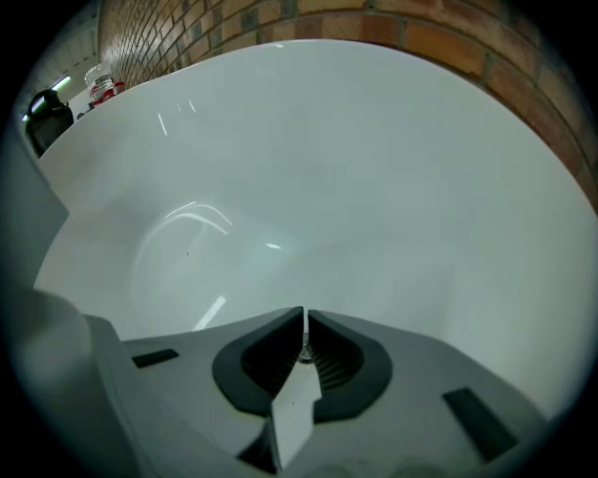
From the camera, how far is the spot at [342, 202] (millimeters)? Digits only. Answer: 242
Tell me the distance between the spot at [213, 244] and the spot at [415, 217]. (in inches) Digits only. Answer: 18.9
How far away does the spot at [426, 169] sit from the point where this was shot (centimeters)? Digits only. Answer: 13.9
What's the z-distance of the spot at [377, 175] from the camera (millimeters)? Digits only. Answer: 182
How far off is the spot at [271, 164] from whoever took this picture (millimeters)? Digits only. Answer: 280
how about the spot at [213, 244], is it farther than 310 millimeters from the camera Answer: yep
